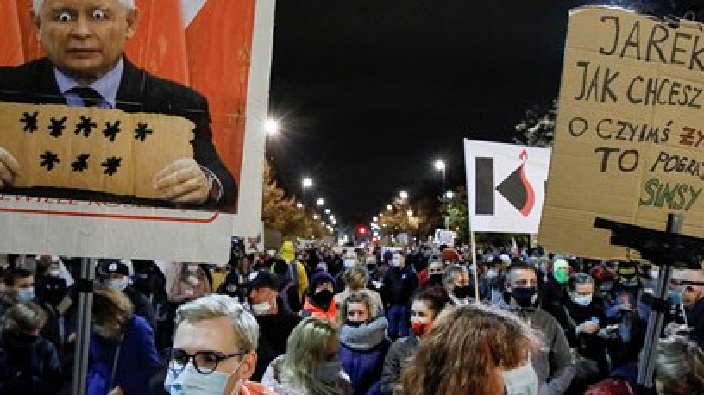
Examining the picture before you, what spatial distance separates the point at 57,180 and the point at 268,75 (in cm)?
84

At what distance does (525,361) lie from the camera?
2748mm

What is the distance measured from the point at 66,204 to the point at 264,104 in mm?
791

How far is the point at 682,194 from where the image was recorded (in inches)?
114

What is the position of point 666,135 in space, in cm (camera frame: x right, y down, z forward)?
(134, -26, 289)

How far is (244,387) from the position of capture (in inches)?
111

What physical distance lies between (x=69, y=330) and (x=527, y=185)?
6.94 meters

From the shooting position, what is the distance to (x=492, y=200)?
22.2ft

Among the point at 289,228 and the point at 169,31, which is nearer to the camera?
the point at 169,31

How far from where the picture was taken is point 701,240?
9.15 feet

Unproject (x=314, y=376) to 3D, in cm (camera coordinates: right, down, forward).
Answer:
(-22, 108, 397)

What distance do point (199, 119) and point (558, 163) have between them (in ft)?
4.82

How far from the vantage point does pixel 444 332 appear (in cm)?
277

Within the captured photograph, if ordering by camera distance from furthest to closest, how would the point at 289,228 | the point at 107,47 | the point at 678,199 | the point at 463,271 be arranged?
the point at 289,228 → the point at 463,271 → the point at 678,199 → the point at 107,47

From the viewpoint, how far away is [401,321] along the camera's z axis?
10.7 meters

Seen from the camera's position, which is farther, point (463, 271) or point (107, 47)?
point (463, 271)

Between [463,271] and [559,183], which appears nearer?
[559,183]

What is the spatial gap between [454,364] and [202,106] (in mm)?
1391

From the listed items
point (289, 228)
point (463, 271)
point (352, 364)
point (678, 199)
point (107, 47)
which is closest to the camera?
point (107, 47)

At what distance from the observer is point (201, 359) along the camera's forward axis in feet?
8.57

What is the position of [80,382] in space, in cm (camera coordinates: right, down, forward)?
(-93, 63, 225)

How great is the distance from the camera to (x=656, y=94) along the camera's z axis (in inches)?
113

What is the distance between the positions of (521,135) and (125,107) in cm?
3660
